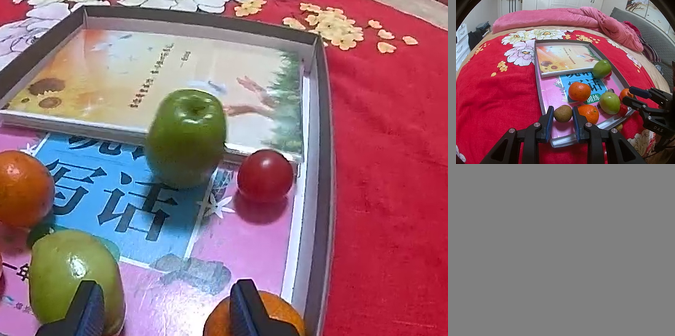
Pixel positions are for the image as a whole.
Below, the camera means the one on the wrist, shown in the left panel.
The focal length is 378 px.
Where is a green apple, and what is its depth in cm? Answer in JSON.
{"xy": [187, 136], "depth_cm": 16.6}
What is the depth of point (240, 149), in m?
0.210
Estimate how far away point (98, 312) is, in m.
0.106
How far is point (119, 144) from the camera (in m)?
0.232
